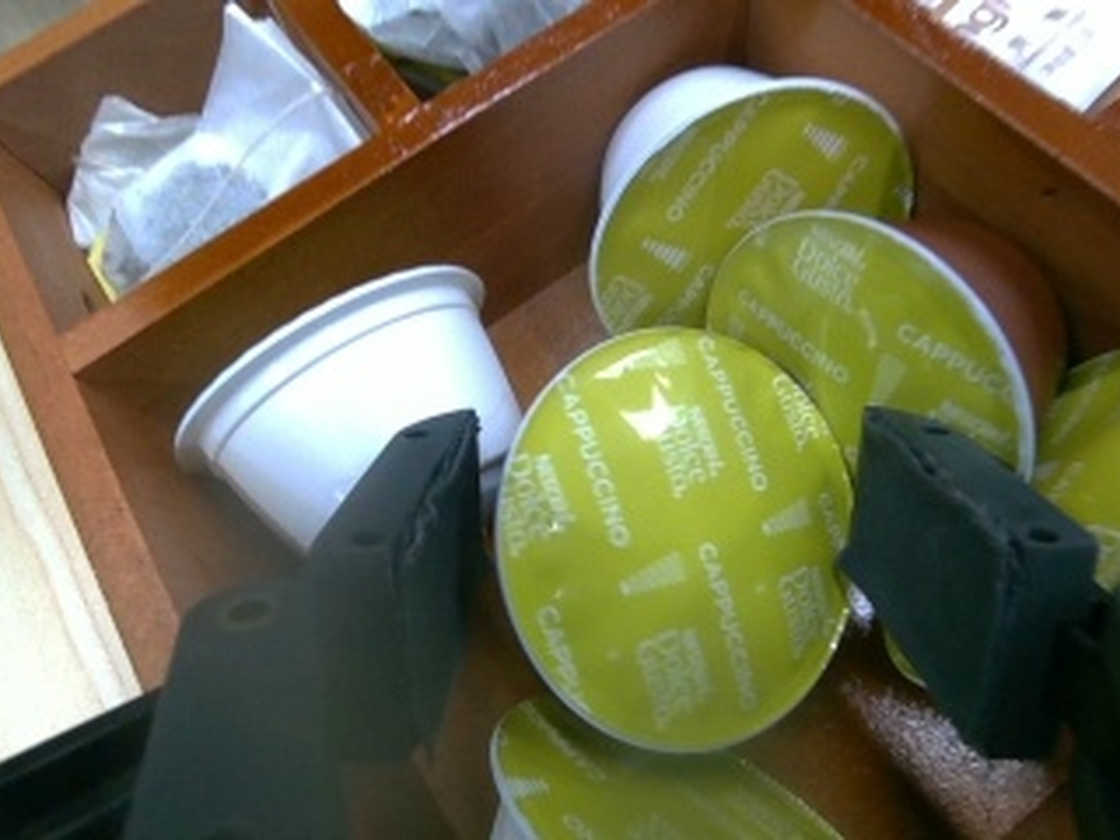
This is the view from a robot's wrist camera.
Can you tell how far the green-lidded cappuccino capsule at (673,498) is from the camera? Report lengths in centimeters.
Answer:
about 9.6 cm
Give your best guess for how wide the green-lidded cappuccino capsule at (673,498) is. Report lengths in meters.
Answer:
about 0.041 m
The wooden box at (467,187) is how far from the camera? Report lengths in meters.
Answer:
about 0.121 m
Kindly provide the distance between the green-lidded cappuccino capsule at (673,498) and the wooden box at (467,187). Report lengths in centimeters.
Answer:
about 6.1 cm
